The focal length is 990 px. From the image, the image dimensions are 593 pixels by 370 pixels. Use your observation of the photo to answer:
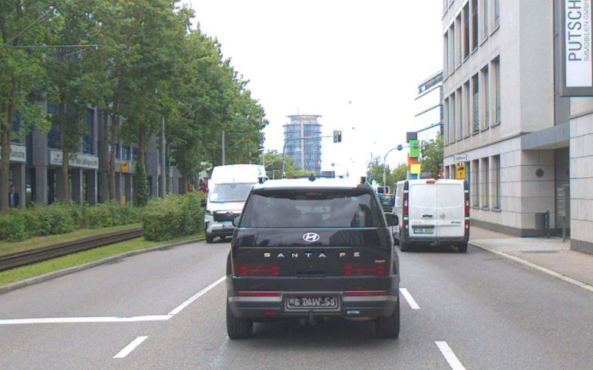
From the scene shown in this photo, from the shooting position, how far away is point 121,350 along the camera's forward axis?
405 inches

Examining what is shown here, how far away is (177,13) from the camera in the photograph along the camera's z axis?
186ft

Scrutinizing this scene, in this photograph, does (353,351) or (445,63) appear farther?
(445,63)

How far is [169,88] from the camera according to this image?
194 feet

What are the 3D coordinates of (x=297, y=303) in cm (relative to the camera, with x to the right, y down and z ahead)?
(1, 111, 964)

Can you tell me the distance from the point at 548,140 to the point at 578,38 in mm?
5771

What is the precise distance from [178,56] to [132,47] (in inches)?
259

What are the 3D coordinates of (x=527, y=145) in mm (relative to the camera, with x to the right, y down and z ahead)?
(7422, -1209, 31418)

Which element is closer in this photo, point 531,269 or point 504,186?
point 531,269

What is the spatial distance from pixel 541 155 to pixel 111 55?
67.9 feet

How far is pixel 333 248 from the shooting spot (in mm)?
9595

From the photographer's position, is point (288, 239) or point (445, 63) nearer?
point (288, 239)

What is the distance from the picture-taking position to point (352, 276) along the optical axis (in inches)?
378

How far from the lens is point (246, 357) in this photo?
9600 millimetres

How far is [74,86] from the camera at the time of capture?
4432 centimetres

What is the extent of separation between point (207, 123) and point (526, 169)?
45.4 meters

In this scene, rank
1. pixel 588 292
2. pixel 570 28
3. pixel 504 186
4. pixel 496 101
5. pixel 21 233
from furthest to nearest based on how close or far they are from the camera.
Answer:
pixel 496 101, pixel 504 186, pixel 21 233, pixel 570 28, pixel 588 292

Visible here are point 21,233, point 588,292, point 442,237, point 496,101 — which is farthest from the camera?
point 496,101

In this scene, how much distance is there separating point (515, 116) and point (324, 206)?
81.6 ft

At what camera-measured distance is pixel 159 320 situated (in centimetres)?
1294

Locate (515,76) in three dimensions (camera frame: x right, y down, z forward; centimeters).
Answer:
(742, -351, 3319)

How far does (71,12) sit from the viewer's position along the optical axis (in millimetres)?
39943

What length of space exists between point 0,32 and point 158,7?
18.7 meters
